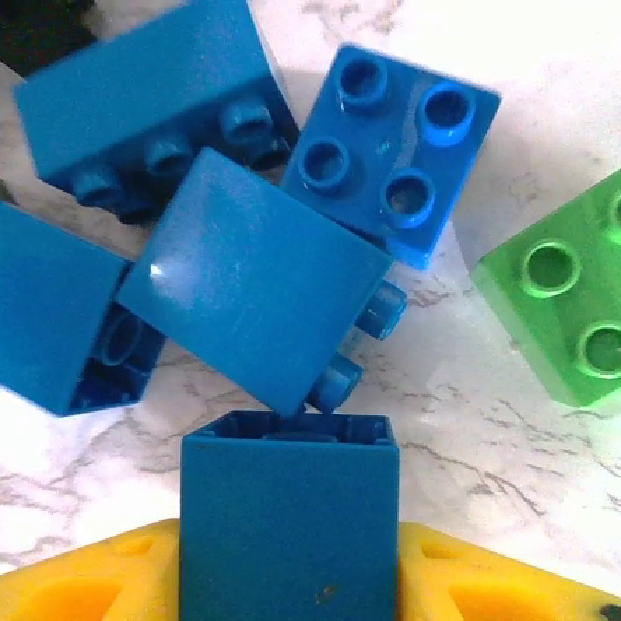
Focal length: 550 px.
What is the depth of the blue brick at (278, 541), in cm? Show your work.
Actual size ≈ 3.1 cm
Endpoints: (179, 540), (397, 543)
Apparent size = √((397 - 179)² + (543 - 540)²) = 218 px
Distance from the camera = focal length × actual size / apparent size = 550 × 3.1 / 218 = 7.8 cm
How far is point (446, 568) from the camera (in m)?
0.073
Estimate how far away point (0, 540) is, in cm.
13.8
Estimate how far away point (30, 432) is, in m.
0.137
